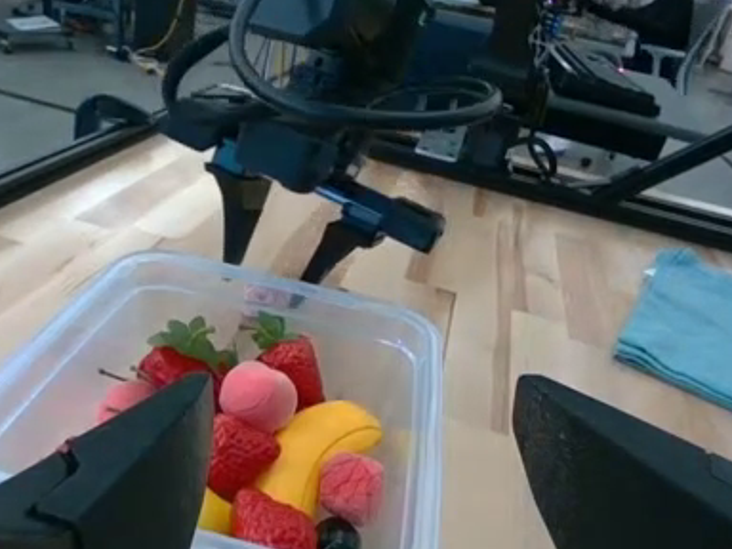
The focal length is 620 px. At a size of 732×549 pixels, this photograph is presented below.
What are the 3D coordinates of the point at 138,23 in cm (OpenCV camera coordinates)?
(-155.4, -170.7, 411.0)

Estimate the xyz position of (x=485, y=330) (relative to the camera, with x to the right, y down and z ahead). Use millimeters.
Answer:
(88, 43, 472)

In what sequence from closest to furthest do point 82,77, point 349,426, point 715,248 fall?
point 349,426
point 715,248
point 82,77

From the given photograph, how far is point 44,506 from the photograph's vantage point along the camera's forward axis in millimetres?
58

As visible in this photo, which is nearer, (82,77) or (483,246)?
(483,246)

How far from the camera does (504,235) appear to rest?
25.45 inches

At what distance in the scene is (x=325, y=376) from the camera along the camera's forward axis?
35.2cm

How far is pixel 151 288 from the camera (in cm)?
35.8

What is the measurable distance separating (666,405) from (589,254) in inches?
9.42

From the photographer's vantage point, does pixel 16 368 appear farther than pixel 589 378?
No

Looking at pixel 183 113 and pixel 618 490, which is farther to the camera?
pixel 183 113

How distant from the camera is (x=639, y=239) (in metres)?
0.72

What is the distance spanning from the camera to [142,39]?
418.7 centimetres

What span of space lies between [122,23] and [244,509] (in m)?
4.53

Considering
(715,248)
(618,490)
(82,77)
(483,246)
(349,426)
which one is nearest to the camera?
(618,490)

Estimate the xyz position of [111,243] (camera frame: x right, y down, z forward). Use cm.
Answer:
(-21.6, -2.7, 50.6)

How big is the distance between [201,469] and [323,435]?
21.3 cm

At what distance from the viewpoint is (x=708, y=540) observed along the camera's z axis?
0.213 ft

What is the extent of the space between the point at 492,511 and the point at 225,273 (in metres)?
0.19

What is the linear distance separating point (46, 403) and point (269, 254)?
0.29m

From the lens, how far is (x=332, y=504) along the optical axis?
0.27m

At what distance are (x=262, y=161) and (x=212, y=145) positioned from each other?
0.189 feet

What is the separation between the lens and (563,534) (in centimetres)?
9.2
